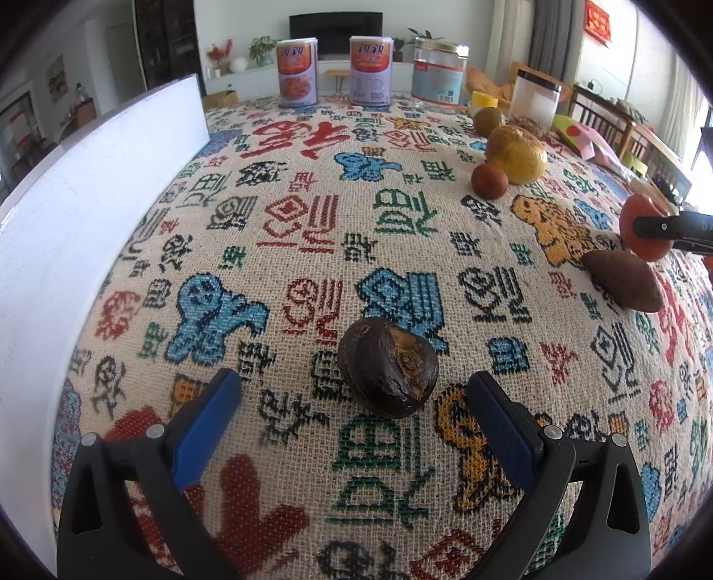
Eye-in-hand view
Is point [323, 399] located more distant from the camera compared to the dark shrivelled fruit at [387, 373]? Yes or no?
yes
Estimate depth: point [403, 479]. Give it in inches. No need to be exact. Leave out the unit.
3
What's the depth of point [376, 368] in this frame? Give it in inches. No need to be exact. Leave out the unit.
3
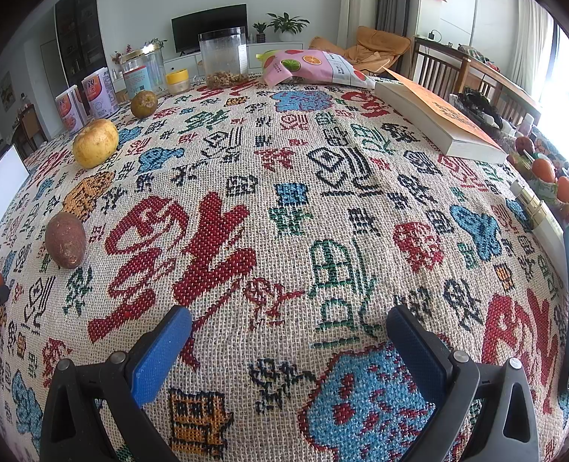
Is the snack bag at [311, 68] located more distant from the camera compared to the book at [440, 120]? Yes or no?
yes
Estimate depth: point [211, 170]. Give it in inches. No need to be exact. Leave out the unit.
7
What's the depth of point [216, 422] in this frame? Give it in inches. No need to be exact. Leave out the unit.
3
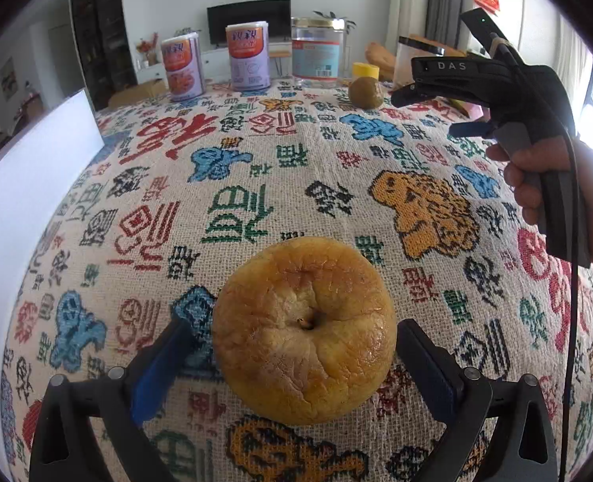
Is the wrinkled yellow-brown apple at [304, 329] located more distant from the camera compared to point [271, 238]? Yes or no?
no
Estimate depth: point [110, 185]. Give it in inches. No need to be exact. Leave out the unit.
7
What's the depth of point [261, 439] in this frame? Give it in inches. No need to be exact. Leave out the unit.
3
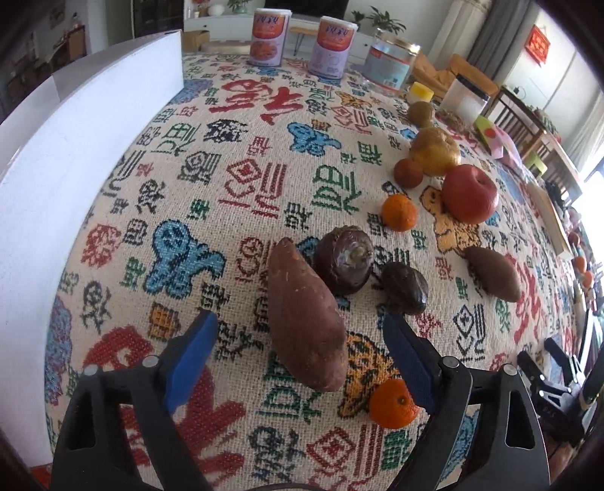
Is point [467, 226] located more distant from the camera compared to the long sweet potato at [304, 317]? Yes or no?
yes
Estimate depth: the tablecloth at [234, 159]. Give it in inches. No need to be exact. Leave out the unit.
8
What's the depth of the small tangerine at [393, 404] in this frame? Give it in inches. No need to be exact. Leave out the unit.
4
